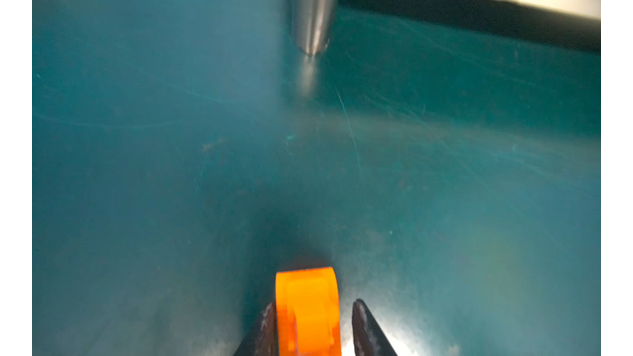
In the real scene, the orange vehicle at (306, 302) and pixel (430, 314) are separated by 3.2 inches, point to point.
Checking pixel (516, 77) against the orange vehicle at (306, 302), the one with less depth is the orange vehicle at (306, 302).
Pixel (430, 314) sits 4.5 inches from the camera.
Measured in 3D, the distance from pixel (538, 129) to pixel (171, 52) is 9.5 inches.
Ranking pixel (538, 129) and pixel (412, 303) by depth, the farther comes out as pixel (538, 129).
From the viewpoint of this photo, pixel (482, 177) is 5.1 inches away.
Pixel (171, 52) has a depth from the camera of 4.4 inches.
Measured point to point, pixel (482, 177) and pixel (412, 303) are 3.5 inches apart.
